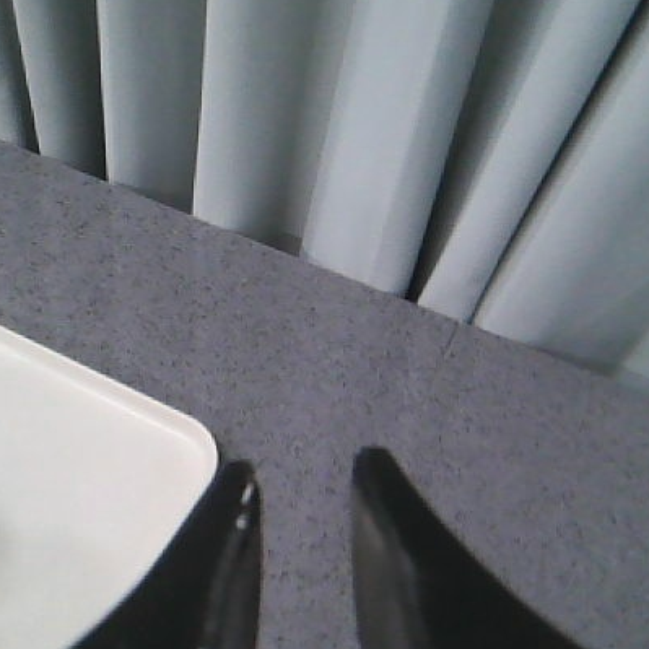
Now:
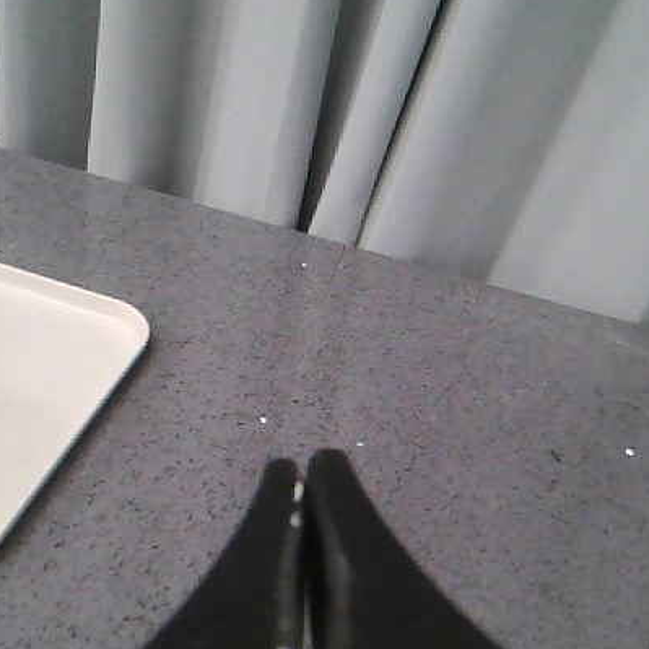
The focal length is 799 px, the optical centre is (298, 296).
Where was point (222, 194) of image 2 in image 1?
[328, 248]
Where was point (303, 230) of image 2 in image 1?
[413, 299]
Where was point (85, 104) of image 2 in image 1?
[191, 141]
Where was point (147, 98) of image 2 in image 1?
[251, 149]
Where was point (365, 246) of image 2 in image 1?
[480, 324]
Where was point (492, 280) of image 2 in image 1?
[630, 364]
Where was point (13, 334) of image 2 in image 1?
[84, 452]
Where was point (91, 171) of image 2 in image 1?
[197, 215]
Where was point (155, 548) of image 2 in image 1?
out of view
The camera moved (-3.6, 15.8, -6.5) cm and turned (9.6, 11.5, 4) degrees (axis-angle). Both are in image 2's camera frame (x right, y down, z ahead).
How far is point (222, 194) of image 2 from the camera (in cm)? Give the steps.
Match in image 1: (328, 248)
Lens distortion: small
With the camera's turn undone = (328, 248) rotated by (-9.6, -11.5, -4) degrees = (167, 387)
Parallax in y = 387 − 194 = 193 px
Pixels from centre = 387 − 296 = 91 px
Depth = (focal length × move down − pixels from centre × move ahead) / parallax = (799 × 15.8 − 91 × (-6.5)) / 193 = (12624.2 − (-591.5)) / 193 = 13215.7 / 193 = 68.5 cm
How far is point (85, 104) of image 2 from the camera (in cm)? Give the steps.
Match in image 1: (191, 141)
Lens distortion: small
With the camera's turn undone = (191, 141) rotated by (-9.6, -11.5, -4) degrees = (18, 287)
Parallax in y = 287 − 104 = 183 px
Pixels from centre = 287 − 296 = -9 px
Depth = (focal length × move down − pixels from centre × move ahead) / parallax = (799 × 15.8 − (-9) × (-6.5)) / 183 = (12624.2 − 58.5) / 183 = 12565.7 / 183 = 68.7 cm
